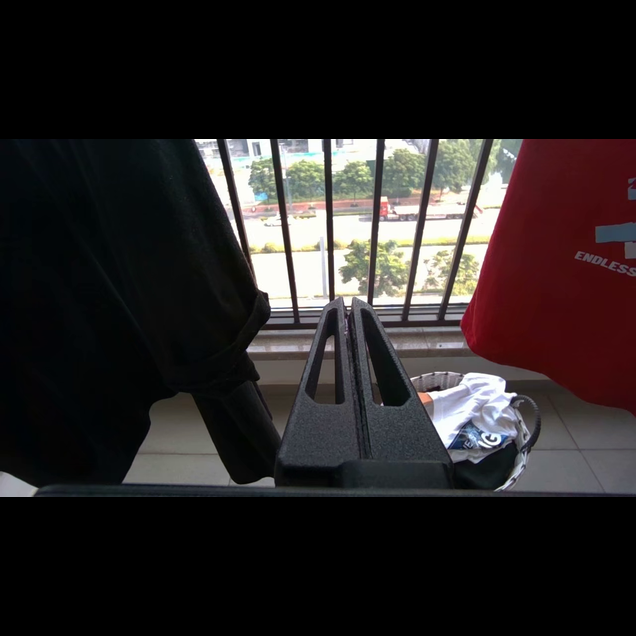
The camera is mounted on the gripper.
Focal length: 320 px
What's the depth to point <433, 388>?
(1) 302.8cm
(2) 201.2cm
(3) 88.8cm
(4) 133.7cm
(3) 88.8cm
